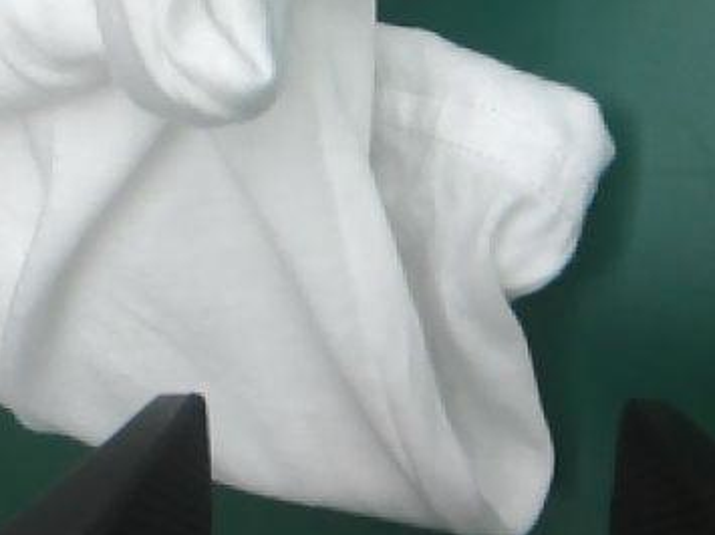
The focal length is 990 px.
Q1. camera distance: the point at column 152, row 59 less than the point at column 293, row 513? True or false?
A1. true

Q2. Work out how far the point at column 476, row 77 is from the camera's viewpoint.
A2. That's 16.0 centimetres.

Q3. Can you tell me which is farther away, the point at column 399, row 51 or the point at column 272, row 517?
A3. That's the point at column 272, row 517.

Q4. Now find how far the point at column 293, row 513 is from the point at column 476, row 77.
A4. 9.9 centimetres or so.

